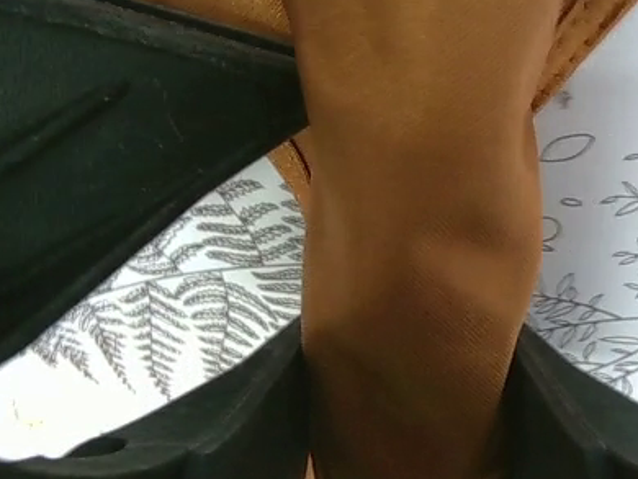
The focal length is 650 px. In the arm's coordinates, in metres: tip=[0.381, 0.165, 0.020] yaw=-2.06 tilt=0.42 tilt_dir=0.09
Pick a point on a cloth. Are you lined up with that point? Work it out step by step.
Cloth: pixel (439, 20)
Where the gripper would land: (406, 330)
Offset right in the picture ~ 0.012 m
Offset up in the picture ~ 0.074 m
Picture right, in the arm's axes = (cos(yaw), sin(yaw)) = (cos(-2.06), sin(-2.06)) = (-0.470, -0.883)
Picture up, in the arm's axes = (-sin(yaw), cos(yaw)) = (0.883, -0.470)
Move = offset right * picture right + offset up * picture up = 0.012 * (-0.470, -0.883) + 0.074 * (0.883, -0.470) = (0.060, -0.045) m
New position = tip + move = (0.381, 0.165) + (0.060, -0.045) = (0.441, 0.120) m
Distance to move = sqrt(0.060**2 + (-0.045)**2) = 0.075 m
Lined up (within 0.02 m)? 0.075 >= 0.02, so no
